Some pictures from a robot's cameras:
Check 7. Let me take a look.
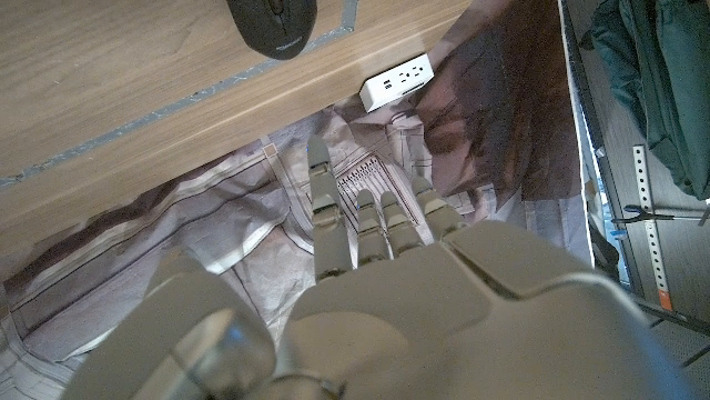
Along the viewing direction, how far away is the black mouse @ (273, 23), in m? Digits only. 0.169
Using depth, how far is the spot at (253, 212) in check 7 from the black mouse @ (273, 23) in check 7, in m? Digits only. 0.432
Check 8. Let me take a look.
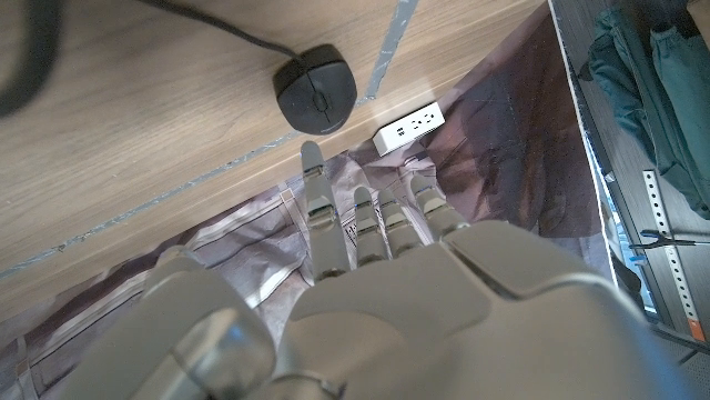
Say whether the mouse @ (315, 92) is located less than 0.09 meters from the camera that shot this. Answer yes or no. no
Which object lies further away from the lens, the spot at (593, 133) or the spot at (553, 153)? spot at (593, 133)
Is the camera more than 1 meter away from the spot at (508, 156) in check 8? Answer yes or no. no
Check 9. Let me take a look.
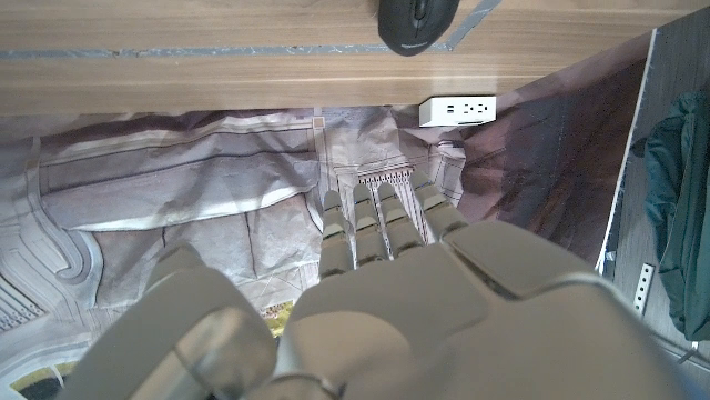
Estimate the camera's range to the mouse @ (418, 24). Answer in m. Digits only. 0.184
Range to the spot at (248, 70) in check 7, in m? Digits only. 0.264
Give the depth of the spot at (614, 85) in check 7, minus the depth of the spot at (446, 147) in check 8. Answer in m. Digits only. 0.469
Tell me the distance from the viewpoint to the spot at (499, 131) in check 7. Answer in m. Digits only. 0.582
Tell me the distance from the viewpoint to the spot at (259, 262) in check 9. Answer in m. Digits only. 0.583
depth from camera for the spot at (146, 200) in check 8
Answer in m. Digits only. 0.262
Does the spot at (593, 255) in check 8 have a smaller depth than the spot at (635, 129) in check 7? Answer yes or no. yes
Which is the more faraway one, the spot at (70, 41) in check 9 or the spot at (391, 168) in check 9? spot at (391, 168) in check 9
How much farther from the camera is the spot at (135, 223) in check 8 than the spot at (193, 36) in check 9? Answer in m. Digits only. 0.069
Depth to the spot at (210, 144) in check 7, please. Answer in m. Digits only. 0.432
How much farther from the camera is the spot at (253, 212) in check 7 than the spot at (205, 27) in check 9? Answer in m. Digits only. 0.319
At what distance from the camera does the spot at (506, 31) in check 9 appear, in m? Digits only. 0.259
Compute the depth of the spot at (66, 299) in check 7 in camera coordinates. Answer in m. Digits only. 0.481
